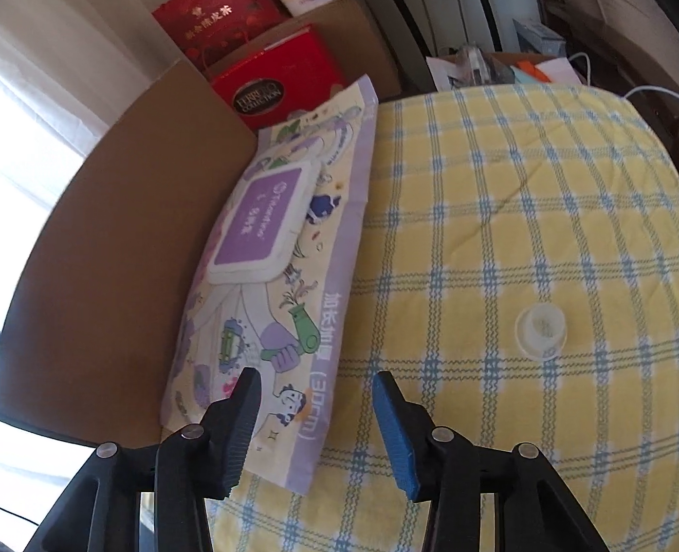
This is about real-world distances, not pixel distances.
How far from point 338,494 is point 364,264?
12.6cm

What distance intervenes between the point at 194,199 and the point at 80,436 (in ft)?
0.668

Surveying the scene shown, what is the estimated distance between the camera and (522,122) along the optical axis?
175mm

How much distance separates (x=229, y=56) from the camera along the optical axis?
0.470 metres

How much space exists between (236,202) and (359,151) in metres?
0.102

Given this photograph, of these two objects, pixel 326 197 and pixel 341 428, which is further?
pixel 326 197

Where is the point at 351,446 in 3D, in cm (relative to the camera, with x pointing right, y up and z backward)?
(0.7, -7.9, -12.4)

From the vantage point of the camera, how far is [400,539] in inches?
3.56

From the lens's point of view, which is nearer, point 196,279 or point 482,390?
point 482,390

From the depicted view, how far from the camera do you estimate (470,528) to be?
40 millimetres

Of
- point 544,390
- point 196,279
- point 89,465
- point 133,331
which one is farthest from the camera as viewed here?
point 196,279

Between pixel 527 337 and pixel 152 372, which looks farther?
pixel 152 372

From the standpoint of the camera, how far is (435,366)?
0.129 m

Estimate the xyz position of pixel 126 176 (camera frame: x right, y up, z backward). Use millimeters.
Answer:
(-149, 75, -166)

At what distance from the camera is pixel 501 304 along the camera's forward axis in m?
0.129

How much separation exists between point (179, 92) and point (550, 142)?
303 millimetres

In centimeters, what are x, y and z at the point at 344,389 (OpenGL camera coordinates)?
(0.3, -5.6, -14.1)

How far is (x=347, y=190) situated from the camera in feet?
0.606

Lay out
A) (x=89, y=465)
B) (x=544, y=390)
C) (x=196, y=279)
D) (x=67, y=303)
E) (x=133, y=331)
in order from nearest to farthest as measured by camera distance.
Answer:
1. (x=89, y=465)
2. (x=544, y=390)
3. (x=67, y=303)
4. (x=133, y=331)
5. (x=196, y=279)

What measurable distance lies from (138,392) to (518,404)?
0.748 ft

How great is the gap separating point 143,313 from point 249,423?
14.0cm

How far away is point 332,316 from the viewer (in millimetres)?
139

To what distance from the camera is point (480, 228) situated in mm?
153
